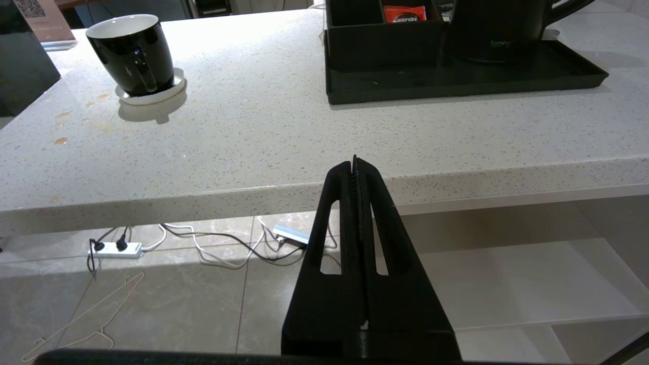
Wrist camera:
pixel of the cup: x=133, y=53
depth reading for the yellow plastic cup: not visible
